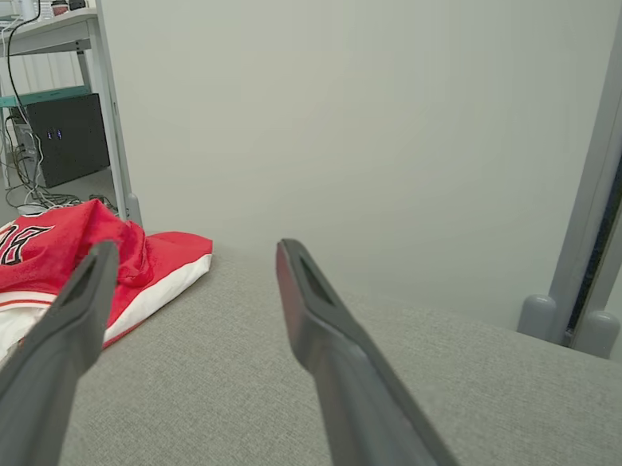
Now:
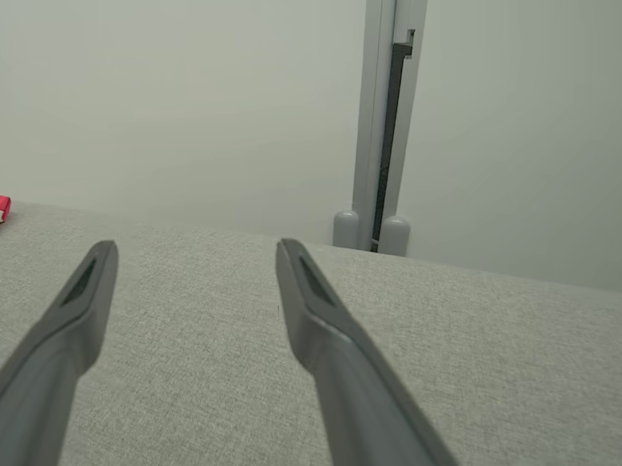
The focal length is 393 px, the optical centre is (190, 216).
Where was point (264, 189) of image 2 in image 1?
[440, 257]
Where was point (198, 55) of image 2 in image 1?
[389, 115]
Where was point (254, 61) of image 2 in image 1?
[454, 128]
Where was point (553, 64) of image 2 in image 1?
out of view
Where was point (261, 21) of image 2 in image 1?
[469, 89]
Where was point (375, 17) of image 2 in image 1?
[612, 98]
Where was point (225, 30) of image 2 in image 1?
[424, 95]
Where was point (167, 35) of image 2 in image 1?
[357, 93]
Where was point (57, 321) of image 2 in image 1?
on the gripper
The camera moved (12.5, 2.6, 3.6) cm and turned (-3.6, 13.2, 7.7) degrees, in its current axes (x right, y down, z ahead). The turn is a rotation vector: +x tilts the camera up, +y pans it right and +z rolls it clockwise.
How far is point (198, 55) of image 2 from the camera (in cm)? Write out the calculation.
Match in image 1: (389, 115)
Lens distortion: small
Without the rotation = (389, 115) rotated by (3.6, -13.2, -7.7) degrees = (273, 79)
Parallax in x = 273 - 198 = 75 px
Pixels from centre = 273 - 190 = 83 px
Depth = (focal length × move right - pixels from centre × move ahead) / parallax = (393 × 12.5 - 83 × 3.6) / 75 = (4912.5 - 298.8) / 75 = 4613.7 / 75 = 61.5 cm
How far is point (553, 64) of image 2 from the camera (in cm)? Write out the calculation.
Match in image 1: out of view, so can't triangulate
Depth by eye ≈ 41.9 cm
